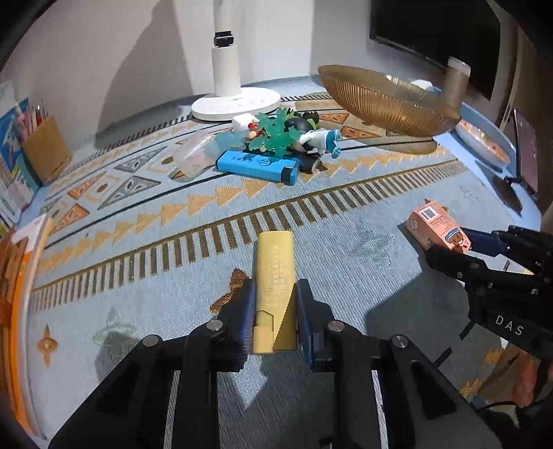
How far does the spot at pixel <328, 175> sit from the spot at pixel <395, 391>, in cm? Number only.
18.7

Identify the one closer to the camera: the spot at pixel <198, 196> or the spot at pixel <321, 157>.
spot at pixel <198, 196>

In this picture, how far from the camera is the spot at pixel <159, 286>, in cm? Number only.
12.9

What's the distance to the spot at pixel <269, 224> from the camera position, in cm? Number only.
16.2

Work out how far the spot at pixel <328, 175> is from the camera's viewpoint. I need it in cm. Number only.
19.9

